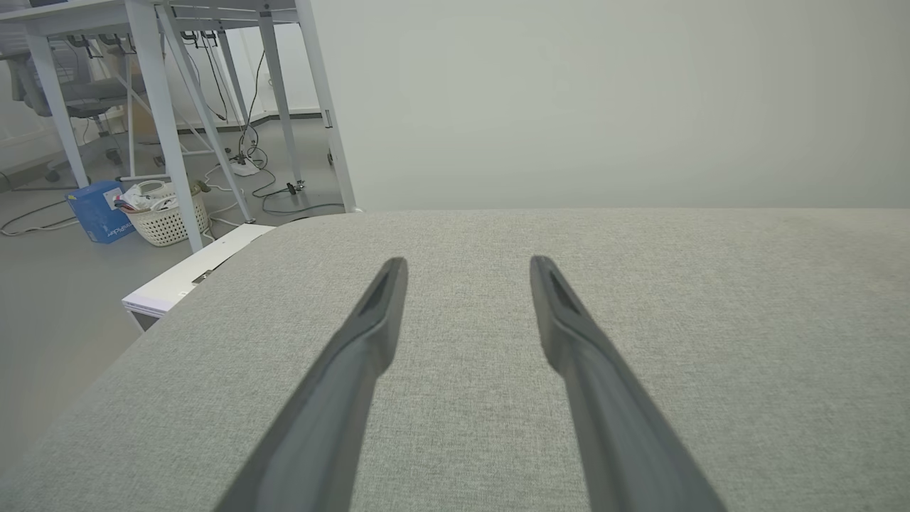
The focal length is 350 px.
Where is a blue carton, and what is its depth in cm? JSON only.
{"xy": [95, 210], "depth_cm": 125.5}
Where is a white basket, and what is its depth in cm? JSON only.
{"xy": [167, 213], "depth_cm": 120.4}
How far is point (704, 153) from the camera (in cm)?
60.7
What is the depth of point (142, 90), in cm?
187.8
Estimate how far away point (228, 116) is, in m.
2.452
